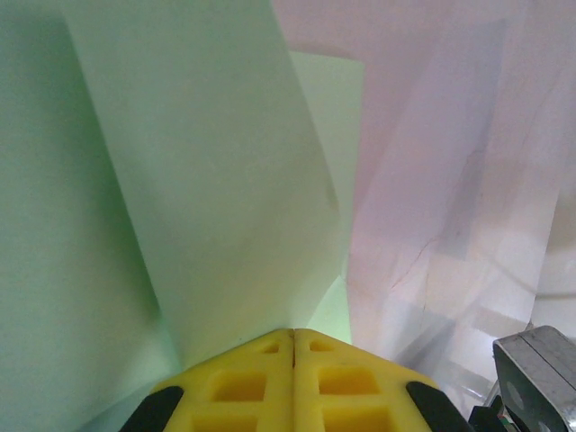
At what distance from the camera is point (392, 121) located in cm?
11.3

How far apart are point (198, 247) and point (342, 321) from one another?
64mm

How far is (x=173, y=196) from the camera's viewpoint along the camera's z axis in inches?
2.44

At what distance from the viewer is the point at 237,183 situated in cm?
7.2

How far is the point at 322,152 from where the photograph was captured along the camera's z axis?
90mm

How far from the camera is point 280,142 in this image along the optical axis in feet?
0.257

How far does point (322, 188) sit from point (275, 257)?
2.2cm

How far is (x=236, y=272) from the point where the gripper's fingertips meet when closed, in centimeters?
3.1

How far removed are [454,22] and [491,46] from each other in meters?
0.051

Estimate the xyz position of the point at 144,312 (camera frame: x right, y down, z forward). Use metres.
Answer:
(-0.026, 0.017, 0.063)

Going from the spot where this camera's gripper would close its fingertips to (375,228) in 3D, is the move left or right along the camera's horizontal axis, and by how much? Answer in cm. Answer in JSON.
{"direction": "right", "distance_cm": 2.8}

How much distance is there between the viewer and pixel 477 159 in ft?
0.608

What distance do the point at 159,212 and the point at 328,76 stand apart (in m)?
0.053

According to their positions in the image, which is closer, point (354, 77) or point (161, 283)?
point (161, 283)

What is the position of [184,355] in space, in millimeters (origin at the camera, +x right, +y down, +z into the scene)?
(-21, 28, 71)

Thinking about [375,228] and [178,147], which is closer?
[178,147]

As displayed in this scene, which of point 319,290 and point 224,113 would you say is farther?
point 319,290

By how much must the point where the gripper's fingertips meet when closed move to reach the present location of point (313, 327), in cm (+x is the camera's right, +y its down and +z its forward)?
(0.6, -0.2, 1.0)

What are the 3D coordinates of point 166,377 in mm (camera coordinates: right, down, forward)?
(-24, 32, 68)

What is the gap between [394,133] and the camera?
0.115 metres

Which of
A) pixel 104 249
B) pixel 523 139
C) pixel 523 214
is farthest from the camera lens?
pixel 523 214

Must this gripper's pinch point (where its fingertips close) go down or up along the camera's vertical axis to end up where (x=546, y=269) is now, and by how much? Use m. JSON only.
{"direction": "down", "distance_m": 0.054}

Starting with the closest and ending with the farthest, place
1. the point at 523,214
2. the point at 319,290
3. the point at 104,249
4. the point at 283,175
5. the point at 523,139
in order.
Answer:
the point at 104,249, the point at 283,175, the point at 319,290, the point at 523,139, the point at 523,214

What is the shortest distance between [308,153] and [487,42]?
0.439 ft

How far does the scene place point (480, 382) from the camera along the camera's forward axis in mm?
327

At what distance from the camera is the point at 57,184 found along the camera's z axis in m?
0.049

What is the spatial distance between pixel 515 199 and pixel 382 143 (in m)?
0.226
